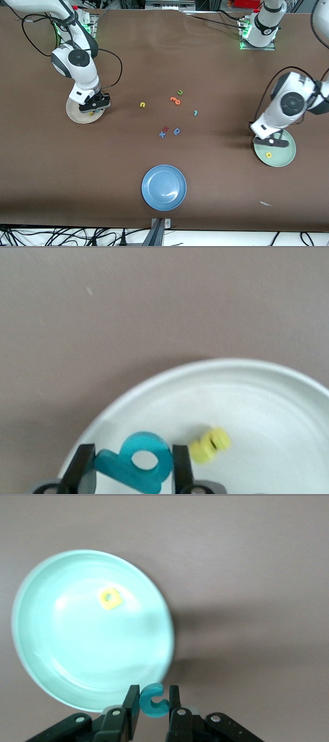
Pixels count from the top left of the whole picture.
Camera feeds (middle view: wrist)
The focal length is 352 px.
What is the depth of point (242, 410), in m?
0.217
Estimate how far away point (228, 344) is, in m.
0.218
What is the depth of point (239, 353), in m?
0.219
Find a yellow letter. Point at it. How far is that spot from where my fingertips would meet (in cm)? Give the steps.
Where the fingertips would meet: pixel (135, 466), depth ≈ 16.4 cm
Yellow letter: pixel (210, 444), depth ≈ 20.1 cm
Forward = object depth - fingertip depth = 20.1 - 16.4 = 3.7 cm
Right of the fingertips ≈ 4.1 cm
Down from the fingertips ≈ 0.1 cm
Distance = sqrt(forward^2 + right^2 + down^2) = sqrt(3.7^2 + 4.1^2 + 0.1^2) = 5.5 cm
